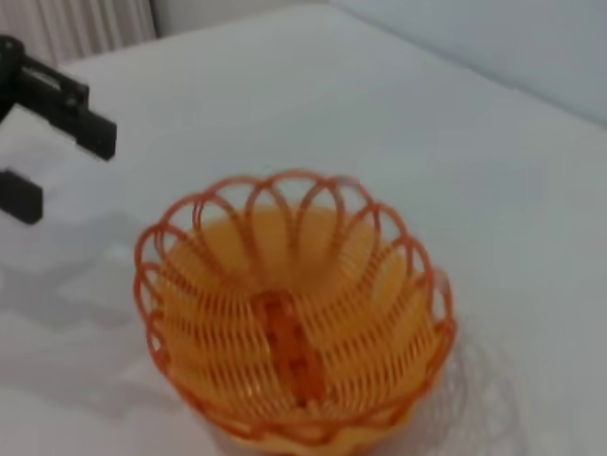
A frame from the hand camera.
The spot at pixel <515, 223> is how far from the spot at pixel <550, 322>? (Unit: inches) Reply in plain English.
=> The segment joining the spot at pixel <550, 322> and the spot at pixel <515, 223> has a length of 3.2 in.
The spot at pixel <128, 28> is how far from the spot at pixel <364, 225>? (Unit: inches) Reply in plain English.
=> The segment joining the spot at pixel <364, 225> and the spot at pixel <128, 28> has a length of 54.5 in.
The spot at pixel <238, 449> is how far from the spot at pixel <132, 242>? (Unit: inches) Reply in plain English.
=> The segment joining the spot at pixel <132, 242> and the spot at pixel <238, 449> has a length of 6.7 in.
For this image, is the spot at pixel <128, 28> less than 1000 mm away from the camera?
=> no
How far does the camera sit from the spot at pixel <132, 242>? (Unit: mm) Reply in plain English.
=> The spot at pixel <132, 242> sits 459 mm from the camera.
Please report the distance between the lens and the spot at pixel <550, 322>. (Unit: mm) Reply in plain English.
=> The camera sees the spot at pixel <550, 322> at a depth of 376 mm.
